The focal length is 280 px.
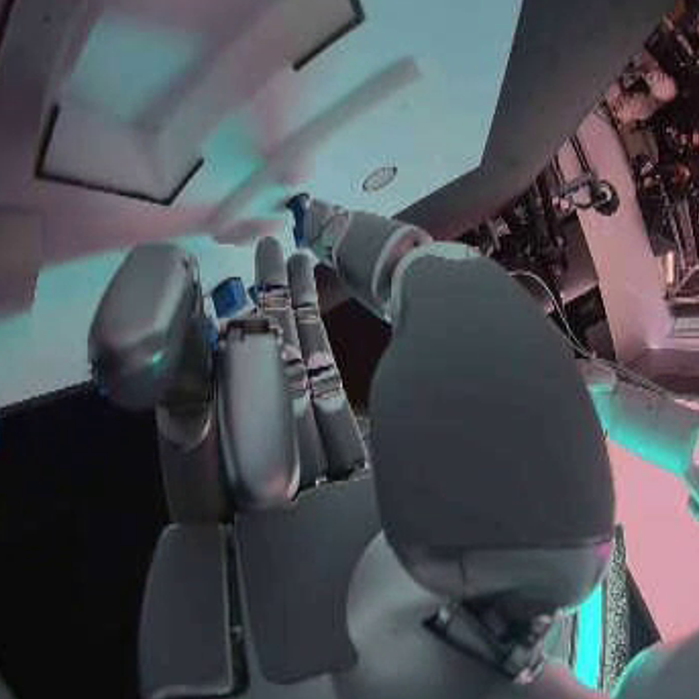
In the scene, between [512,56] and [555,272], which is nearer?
[512,56]

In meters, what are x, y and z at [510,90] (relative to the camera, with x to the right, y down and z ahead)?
(0.094, -0.122, 0.115)

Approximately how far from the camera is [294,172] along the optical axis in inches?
4.37

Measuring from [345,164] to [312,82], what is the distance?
5.5 cm

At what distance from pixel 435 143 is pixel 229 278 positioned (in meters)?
0.154

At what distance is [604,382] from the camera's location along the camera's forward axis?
0.346m

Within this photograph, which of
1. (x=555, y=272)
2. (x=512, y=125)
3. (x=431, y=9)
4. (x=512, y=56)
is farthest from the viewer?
(x=555, y=272)

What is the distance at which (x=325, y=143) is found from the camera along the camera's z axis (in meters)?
0.103

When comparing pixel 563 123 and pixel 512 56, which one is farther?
pixel 563 123

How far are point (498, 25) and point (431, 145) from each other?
0.078 meters

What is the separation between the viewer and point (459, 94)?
0.106 m

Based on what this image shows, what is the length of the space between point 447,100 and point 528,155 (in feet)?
0.730

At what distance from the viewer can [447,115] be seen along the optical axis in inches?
4.74

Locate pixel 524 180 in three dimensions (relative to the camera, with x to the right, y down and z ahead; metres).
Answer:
(0.278, -0.213, 0.346)

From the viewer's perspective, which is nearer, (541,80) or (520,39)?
(520,39)

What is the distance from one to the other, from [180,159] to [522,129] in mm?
250

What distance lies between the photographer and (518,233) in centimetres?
54.1

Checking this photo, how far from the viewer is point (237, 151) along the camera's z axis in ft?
0.275

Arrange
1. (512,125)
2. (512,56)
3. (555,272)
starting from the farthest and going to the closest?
1. (555,272)
2. (512,125)
3. (512,56)

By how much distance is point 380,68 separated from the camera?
7.7 centimetres

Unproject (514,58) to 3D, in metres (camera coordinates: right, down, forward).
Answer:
(0.080, -0.115, 0.088)

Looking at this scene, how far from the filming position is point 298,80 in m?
0.068

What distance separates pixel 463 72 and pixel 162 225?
144mm
